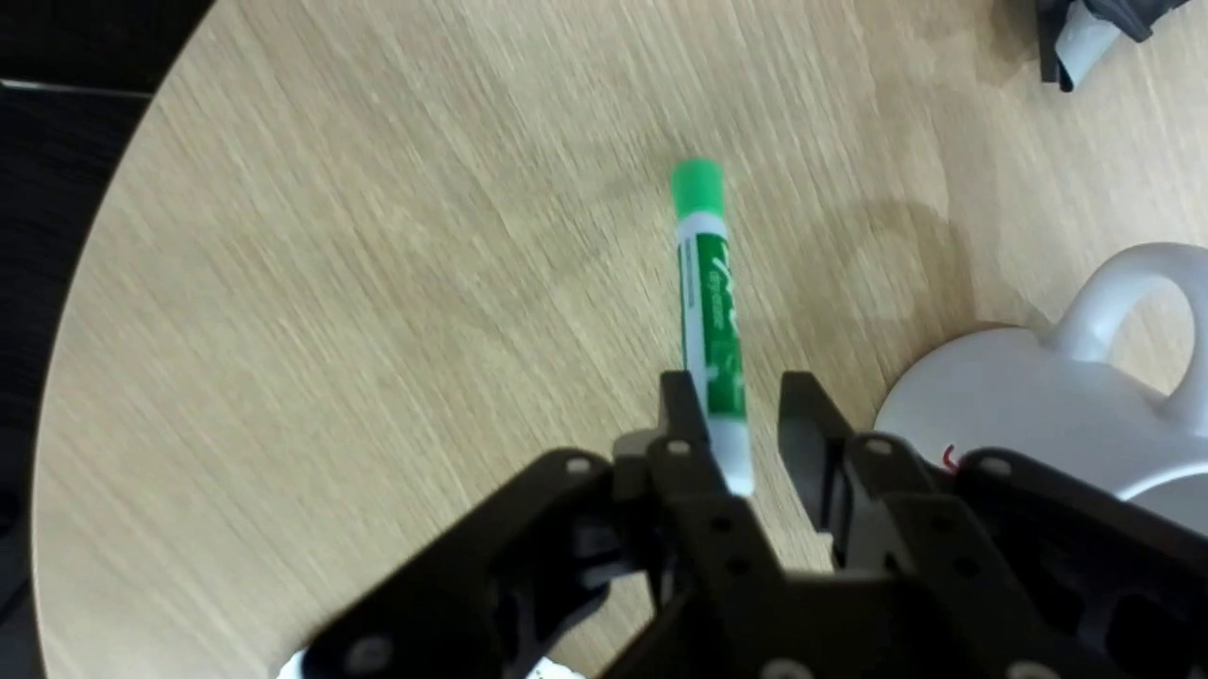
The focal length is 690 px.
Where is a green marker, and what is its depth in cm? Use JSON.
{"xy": [706, 281], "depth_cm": 18.8}
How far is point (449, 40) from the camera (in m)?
0.227
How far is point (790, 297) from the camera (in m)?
0.257
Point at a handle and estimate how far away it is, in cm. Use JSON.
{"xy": [1155, 262], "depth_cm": 19.9}
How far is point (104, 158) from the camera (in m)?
0.940
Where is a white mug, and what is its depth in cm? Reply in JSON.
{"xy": [1008, 389], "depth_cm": 22.5}
